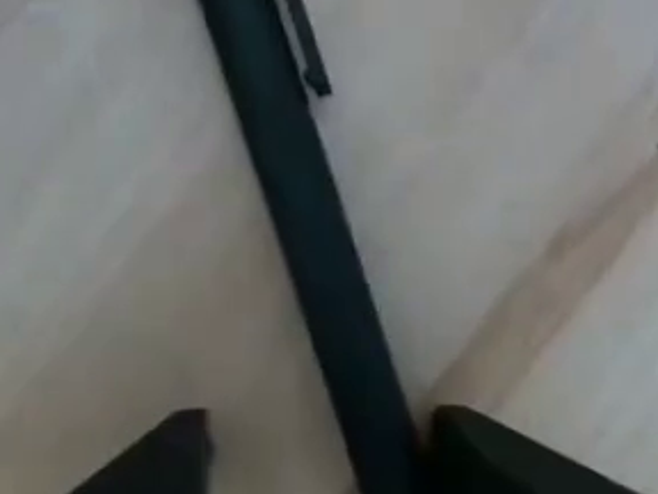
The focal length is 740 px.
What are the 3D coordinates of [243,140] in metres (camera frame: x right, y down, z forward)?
(-0.012, -0.015, 0.106)

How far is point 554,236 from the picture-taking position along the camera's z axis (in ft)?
0.367

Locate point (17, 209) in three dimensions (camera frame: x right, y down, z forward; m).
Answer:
(-0.044, -0.005, 0.102)

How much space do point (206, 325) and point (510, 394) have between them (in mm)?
45

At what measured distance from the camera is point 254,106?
104 millimetres

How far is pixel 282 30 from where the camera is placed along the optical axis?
0.345ft

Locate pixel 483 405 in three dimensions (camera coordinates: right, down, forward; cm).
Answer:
(2.2, 2.3, 11.0)

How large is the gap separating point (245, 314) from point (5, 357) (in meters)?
0.035

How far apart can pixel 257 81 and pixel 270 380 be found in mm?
42

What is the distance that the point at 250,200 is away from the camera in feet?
0.349

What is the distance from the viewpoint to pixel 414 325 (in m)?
0.109

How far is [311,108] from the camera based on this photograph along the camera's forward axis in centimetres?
10.8

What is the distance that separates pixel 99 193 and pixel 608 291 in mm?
75

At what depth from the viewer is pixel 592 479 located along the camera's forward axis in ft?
0.263

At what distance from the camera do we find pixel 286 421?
4.17 inches

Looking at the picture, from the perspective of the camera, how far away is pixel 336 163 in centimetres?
10.8

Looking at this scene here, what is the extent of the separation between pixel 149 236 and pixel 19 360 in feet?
0.084

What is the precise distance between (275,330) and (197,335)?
0.011m
